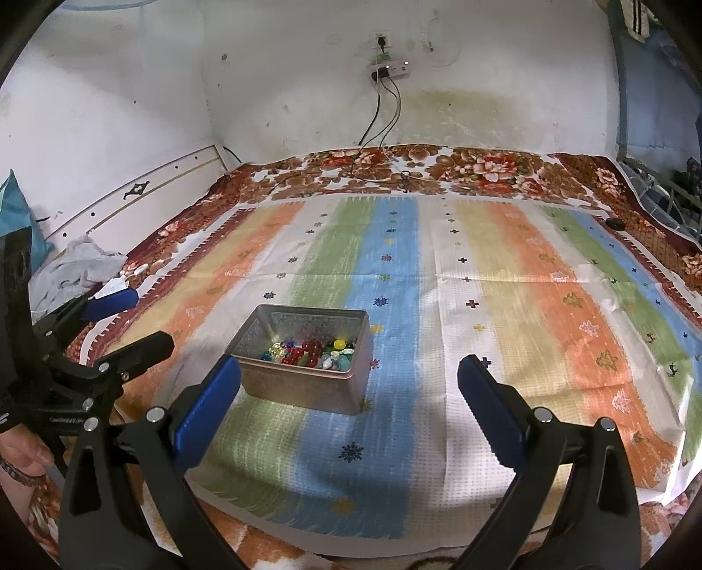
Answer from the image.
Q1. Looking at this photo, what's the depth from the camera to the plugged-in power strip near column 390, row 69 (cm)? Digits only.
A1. 85.3

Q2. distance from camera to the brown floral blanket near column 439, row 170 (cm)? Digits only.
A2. 92.1

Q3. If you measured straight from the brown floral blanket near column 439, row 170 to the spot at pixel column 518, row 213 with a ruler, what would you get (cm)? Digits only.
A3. 39.9

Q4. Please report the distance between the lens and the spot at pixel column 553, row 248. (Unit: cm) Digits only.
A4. 46.9

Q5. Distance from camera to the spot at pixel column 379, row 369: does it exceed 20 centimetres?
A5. yes

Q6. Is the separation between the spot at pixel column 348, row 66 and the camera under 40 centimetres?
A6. no

